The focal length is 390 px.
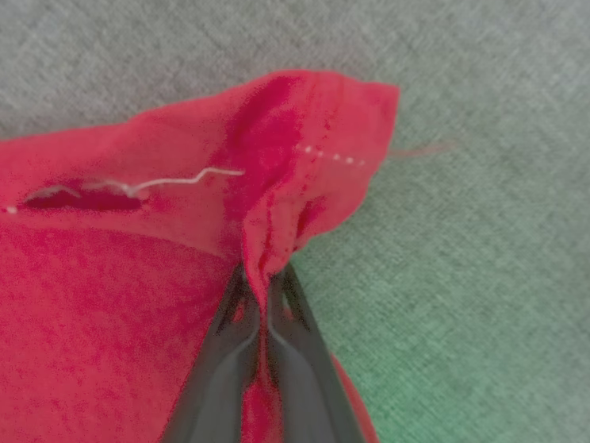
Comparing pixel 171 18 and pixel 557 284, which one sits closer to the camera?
pixel 171 18

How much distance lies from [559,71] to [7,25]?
0.137 metres

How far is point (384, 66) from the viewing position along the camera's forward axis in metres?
0.098

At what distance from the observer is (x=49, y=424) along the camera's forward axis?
0.330 ft

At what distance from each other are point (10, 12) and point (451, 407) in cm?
15.3

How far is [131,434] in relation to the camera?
0.103 meters

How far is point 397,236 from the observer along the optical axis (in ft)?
0.349

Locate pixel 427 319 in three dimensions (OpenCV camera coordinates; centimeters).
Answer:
(3.5, 2.6, 11.1)

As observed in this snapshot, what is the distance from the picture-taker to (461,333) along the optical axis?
11.3 centimetres

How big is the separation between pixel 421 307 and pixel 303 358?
0.171 feet

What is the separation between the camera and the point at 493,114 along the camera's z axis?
104 mm

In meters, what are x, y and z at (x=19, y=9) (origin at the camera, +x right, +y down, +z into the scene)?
(-0.065, -0.050, 0.083)

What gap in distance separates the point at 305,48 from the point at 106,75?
0.161 ft

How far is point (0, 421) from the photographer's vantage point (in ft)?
0.323

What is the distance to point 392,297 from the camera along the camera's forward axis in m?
0.109

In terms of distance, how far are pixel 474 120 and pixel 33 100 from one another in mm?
110

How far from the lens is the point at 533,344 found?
0.115 metres

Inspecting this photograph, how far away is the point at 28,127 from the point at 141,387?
7.3cm

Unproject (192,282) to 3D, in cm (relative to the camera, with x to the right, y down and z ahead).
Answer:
(-2.7, 1.6, 10.3)
